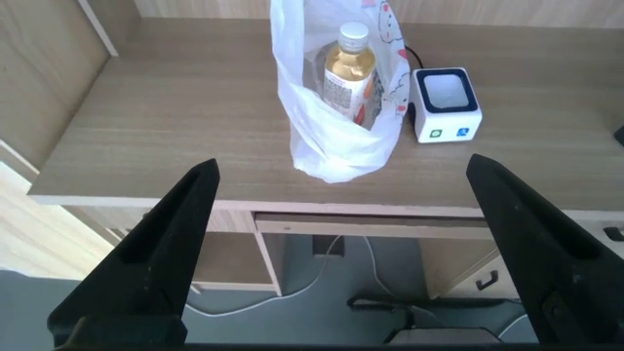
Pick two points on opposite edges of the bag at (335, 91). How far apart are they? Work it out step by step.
True span ≈ 18.8 cm
Endpoints: (277, 91), (409, 91)
Span in the image = 409 - 277 = 132 px
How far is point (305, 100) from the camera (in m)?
0.392
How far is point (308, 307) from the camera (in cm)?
105.8
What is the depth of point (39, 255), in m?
0.853
